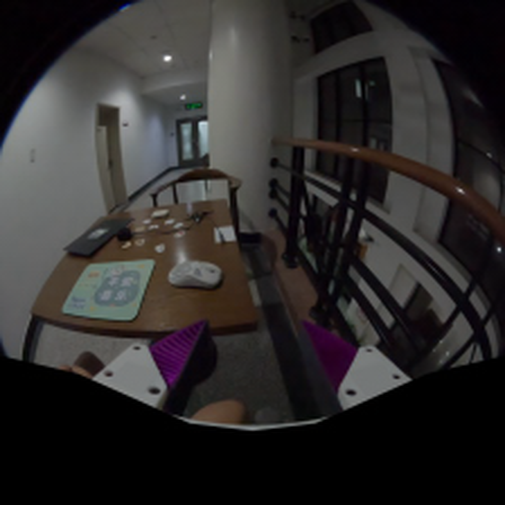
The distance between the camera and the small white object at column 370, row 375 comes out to 7.0cm.
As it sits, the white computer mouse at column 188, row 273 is 3.6cm tall.
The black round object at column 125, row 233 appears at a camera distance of 58.6cm.
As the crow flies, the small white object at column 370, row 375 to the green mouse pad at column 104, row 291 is 52.1cm.
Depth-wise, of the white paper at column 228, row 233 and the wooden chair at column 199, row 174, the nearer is the white paper.
